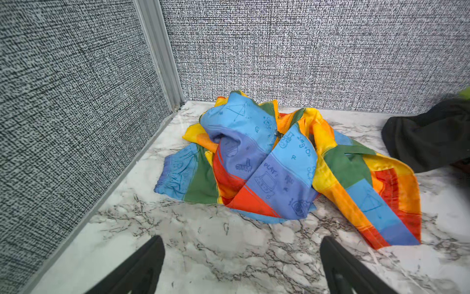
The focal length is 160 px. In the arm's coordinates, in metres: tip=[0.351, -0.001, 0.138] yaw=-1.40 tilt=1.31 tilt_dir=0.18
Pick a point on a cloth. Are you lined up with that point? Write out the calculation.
Cloth: pixel (245, 169)
Going straight down, the gripper lands: below the picture
Gap right in the picture ≈ 0.007 m
Gap up in the picture ≈ 0.106 m
Picture right, in the arm's axes = (cos(yaw), sin(yaw)) = (cos(-1.40), sin(-1.40)) = (0.170, -0.985)
Picture up, in the arm's axes = (-sin(yaw), cos(yaw)) = (0.985, 0.170)
Move = gap right × picture right + gap up × picture up = 0.007 × (0.170, -0.985) + 0.106 × (0.985, 0.170) = (0.106, 0.011) m
Target = tip + move = (0.351, -0.001) + (0.106, 0.011) = (0.457, 0.010) m
Distance to move = √(0.106² + 0.011²) = 0.107 m
Lined up (within 0.02 m)? 0.107 ≥ 0.02, so no
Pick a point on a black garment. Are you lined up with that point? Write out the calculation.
Black garment: pixel (426, 140)
Going straight down, the gripper lands: below the picture
Gap right in the picture ≈ 0.326 m
Gap up in the picture ≈ 0.185 m
Picture right, in the arm's axes = (cos(yaw), sin(yaw)) = (cos(-1.40), sin(-1.40)) = (0.170, -0.985)
Picture up, in the arm's axes = (-sin(yaw), cos(yaw)) = (0.985, 0.170)
Move = gap right × picture right + gap up × picture up = 0.326 × (0.170, -0.985) + 0.185 × (0.985, 0.170) = (0.238, -0.290) m
Target = tip + move = (0.351, -0.001) + (0.238, -0.290) = (0.589, -0.291) m
Distance to move = √(0.238² + (-0.290)²) = 0.375 m
Lined up (within 0.02 m)? 0.375 ≥ 0.02, so no
